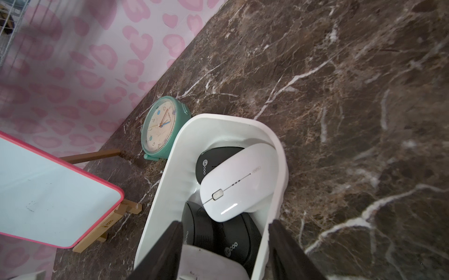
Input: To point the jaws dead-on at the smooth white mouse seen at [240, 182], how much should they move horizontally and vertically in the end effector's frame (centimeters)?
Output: Move the gripper 2.0 cm right and 3.2 cm down.
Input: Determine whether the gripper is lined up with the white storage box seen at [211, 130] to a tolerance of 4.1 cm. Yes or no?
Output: Yes.
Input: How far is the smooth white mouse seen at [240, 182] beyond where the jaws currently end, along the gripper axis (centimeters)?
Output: About 7.8 cm.
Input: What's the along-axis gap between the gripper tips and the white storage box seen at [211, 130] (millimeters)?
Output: Around 155 mm forward.
